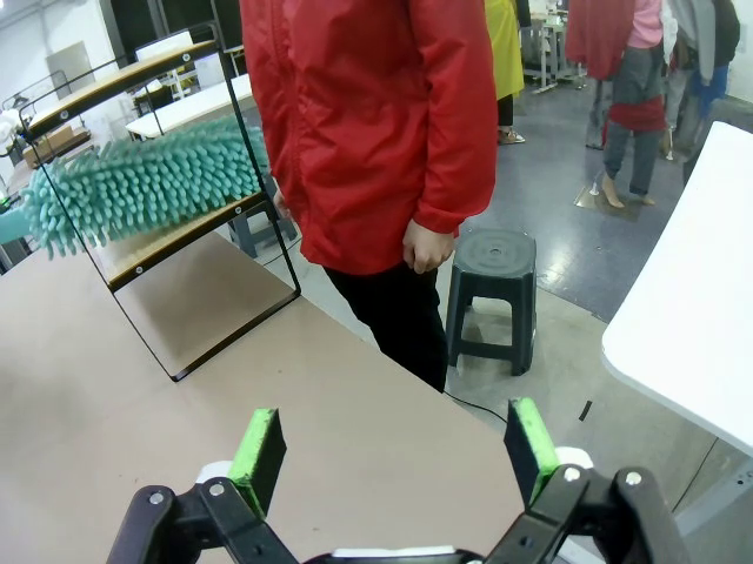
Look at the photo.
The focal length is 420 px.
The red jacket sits 0.57 m from the camera.
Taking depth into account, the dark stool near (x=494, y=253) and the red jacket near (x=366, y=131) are 0.85 m apart.
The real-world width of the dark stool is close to 0.28 m.
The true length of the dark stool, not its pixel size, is 0.44 m.
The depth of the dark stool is 1.32 m.
